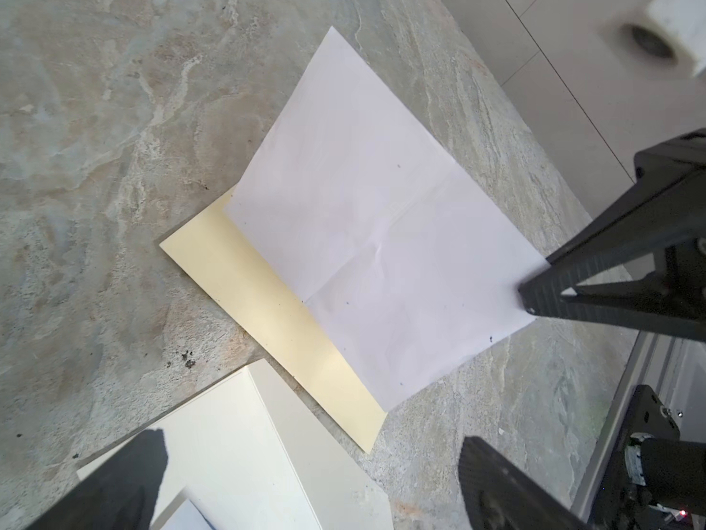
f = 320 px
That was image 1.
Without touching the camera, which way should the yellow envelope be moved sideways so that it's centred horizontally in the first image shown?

right

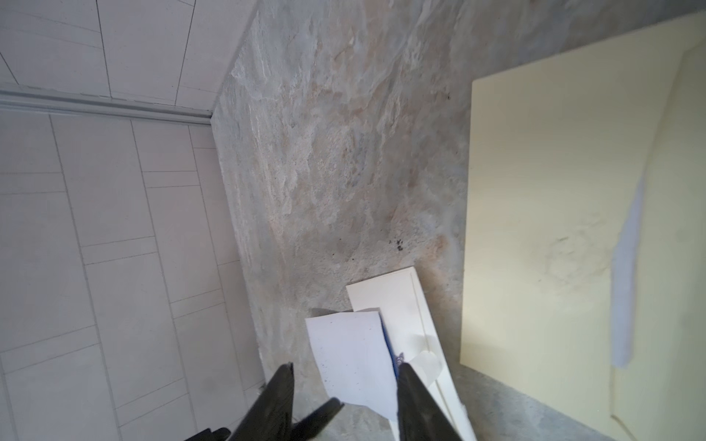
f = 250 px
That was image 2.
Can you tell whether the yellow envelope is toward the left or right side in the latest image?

right

